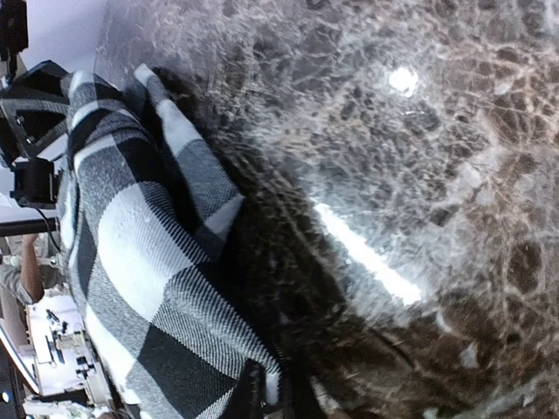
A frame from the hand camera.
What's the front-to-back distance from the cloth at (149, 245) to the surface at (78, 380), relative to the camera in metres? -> Roughly 2.498 m.
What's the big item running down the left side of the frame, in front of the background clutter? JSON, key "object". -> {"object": "checkered cloth"}
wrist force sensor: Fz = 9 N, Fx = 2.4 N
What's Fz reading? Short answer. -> 9 N
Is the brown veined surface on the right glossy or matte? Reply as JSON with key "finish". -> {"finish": "glossy"}
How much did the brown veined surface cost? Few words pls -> Can't tell from the photo.
